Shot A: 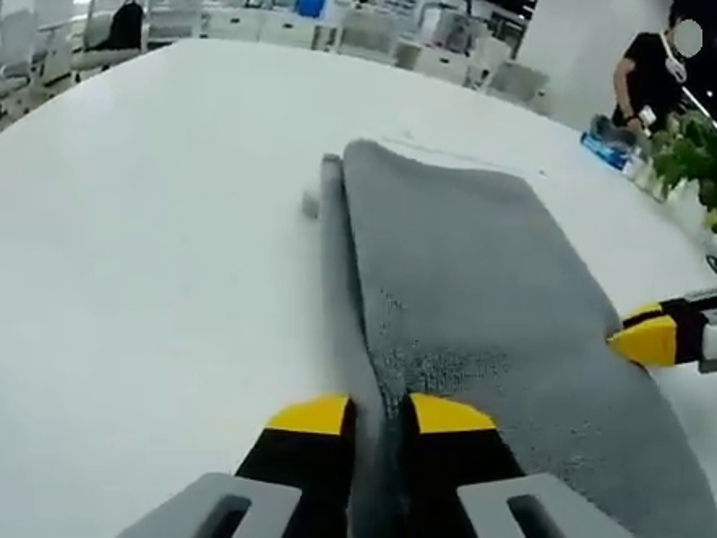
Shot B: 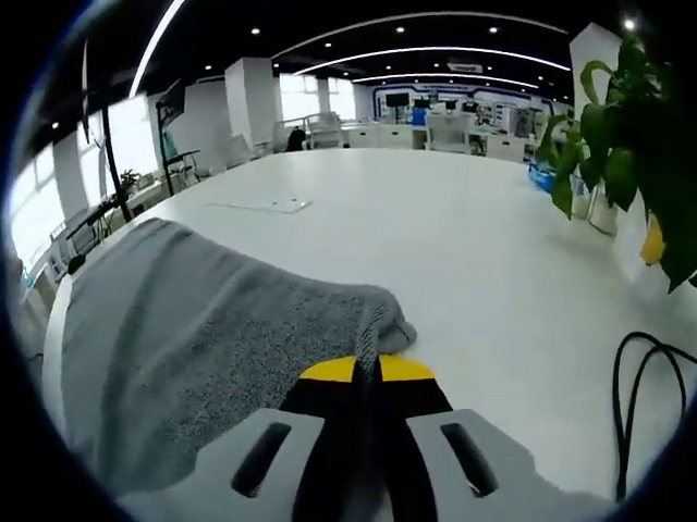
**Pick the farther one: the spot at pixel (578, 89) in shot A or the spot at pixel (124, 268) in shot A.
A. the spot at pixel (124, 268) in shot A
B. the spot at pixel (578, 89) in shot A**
B

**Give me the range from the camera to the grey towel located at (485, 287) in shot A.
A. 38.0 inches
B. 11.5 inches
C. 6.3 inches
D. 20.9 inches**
C

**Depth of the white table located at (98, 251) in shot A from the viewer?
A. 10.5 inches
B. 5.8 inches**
B

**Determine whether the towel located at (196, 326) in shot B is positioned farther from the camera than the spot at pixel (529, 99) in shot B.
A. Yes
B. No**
B

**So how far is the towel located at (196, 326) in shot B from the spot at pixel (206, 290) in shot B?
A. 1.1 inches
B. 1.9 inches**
B

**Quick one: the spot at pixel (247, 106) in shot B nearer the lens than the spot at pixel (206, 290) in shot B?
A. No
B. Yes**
A

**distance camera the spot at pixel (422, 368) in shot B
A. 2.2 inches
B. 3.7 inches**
B

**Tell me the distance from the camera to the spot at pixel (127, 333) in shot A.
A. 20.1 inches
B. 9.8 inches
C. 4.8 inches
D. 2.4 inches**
C

